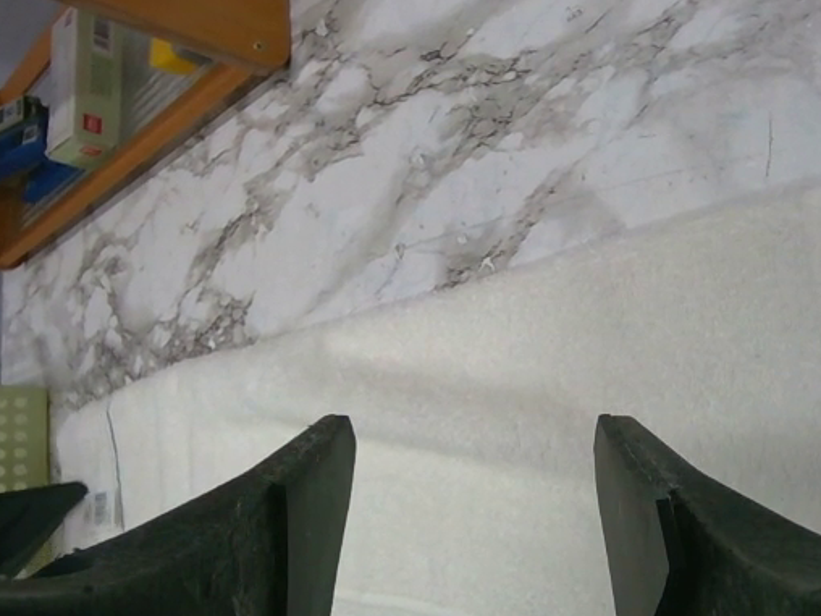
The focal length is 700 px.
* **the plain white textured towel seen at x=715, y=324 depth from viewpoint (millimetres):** 232
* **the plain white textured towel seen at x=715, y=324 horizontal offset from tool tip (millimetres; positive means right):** 76
